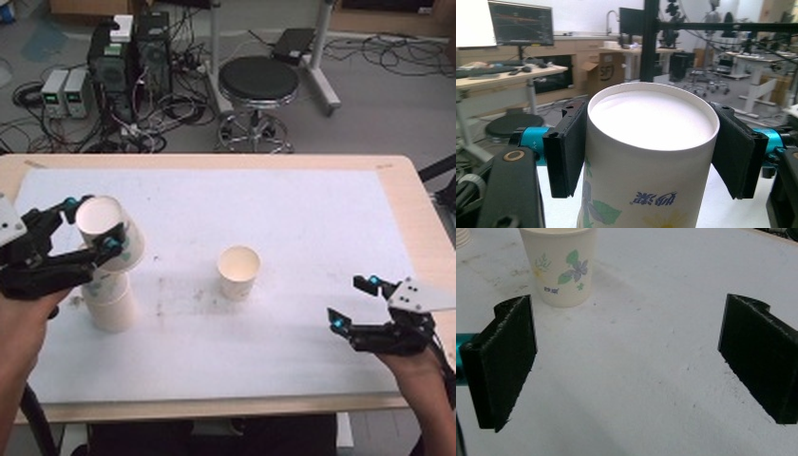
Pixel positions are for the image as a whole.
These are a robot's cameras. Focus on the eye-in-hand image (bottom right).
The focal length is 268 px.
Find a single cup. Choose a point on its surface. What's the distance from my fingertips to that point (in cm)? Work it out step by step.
Where the fingertips would meet: pixel (627, 341), depth ≈ 11.2 cm
Single cup: pixel (559, 253), depth ≈ 21.9 cm
Ahead = object depth − fingertip depth = 21.9 − 11.2 = 10.7 cm
Right of the fingertips ≈ -4.7 cm
Down from the fingertips ≈ -6.6 cm
Distance = √(ahead² + right² + down²) = √(10.7² + (-4.7)² + (-6.6)²) = 13.4 cm
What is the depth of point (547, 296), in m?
0.259
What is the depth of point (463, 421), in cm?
17.6
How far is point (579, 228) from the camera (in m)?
0.260
